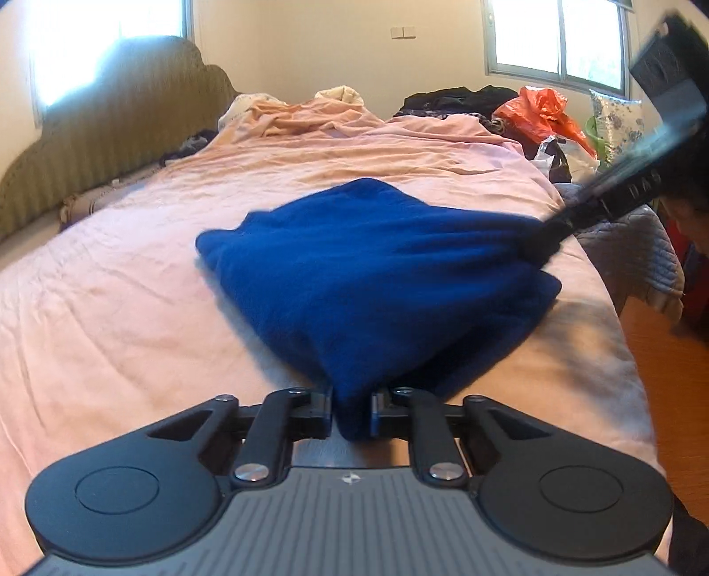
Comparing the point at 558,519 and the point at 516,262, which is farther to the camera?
the point at 516,262

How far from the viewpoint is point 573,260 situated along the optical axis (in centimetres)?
28.1

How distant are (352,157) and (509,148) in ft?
1.204

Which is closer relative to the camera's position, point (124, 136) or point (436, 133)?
point (436, 133)

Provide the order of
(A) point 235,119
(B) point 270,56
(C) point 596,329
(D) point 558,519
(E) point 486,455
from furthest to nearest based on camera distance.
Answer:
(B) point 270,56, (A) point 235,119, (C) point 596,329, (E) point 486,455, (D) point 558,519

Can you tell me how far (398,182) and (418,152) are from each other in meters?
0.248

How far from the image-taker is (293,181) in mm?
553

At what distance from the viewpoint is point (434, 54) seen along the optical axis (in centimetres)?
180.3

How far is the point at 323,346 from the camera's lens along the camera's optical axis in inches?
5.76

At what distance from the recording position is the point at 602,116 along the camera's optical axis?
138.8 cm

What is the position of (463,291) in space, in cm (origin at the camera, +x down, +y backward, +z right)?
(-0.2, -15.8, 5.7)

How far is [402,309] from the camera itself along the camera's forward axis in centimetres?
14.9

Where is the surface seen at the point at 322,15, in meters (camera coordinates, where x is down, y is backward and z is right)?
(-2.088, -1.812, -0.189)

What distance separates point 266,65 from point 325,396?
9.302 ft

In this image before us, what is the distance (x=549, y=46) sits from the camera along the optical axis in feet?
4.942

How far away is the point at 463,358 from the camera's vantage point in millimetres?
165

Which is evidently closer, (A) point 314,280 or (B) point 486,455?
(B) point 486,455

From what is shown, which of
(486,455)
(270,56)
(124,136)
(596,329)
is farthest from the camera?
(270,56)

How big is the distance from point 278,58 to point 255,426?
2809mm

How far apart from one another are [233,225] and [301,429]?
0.361 meters

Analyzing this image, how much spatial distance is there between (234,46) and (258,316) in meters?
2.592

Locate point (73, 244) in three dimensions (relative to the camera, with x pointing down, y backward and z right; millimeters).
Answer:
(-88, -425, -478)

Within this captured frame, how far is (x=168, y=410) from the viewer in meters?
0.164
